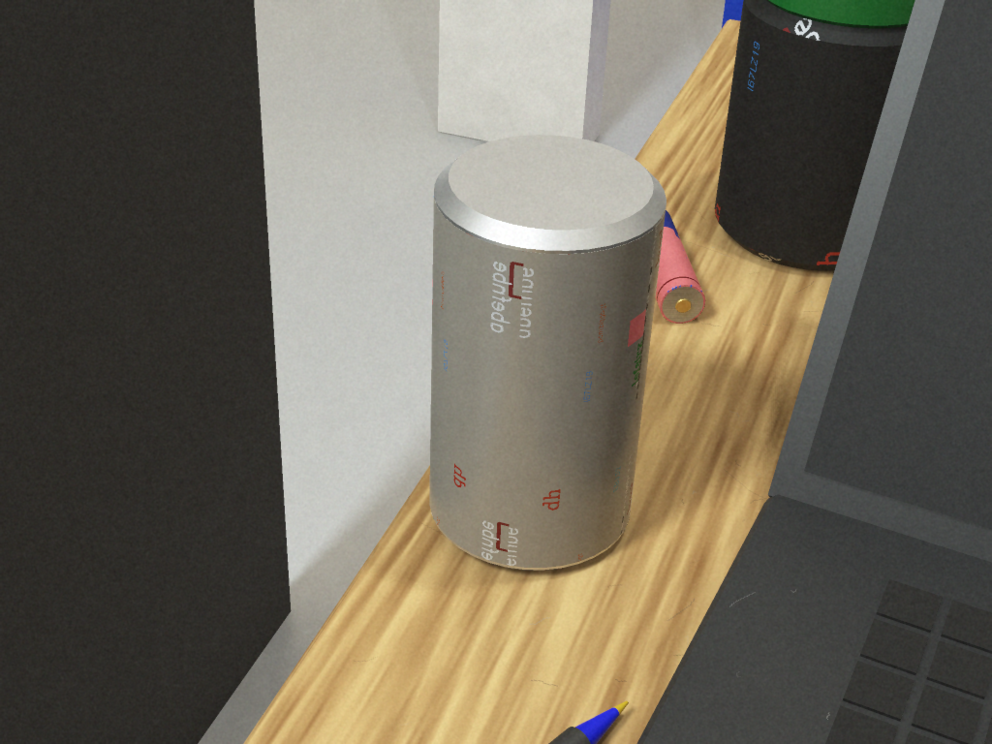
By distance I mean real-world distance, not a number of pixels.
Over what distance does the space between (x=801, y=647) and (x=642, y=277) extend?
0.116 metres

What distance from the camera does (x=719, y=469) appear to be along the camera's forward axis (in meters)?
0.501

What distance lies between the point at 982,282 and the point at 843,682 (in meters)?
0.135

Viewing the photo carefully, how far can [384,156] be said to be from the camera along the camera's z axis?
2038mm

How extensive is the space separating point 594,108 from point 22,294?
135.3 cm

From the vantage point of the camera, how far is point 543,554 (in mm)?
446

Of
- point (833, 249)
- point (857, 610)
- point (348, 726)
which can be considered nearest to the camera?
point (348, 726)

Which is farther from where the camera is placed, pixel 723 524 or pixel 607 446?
pixel 723 524

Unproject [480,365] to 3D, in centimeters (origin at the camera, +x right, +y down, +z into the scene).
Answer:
(-0.5, -0.2, 41.2)

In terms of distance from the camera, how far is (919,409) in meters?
0.457

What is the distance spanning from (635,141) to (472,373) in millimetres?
1735

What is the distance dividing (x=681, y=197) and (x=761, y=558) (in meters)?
0.259

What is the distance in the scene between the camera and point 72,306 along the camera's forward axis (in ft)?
2.787

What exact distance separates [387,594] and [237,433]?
2.231 feet

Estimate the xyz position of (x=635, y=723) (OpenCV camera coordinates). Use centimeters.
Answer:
(3.9, 9.8, 40.6)

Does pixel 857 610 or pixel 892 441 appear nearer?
pixel 857 610

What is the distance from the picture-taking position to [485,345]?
1.337ft

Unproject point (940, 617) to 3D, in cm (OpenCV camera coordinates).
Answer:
(13.1, 7.2, 42.8)

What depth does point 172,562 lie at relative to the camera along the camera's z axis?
1.050 m

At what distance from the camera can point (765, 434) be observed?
518 millimetres

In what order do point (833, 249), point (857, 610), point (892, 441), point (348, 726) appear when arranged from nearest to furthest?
point (348, 726), point (857, 610), point (892, 441), point (833, 249)

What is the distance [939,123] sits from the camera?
458mm
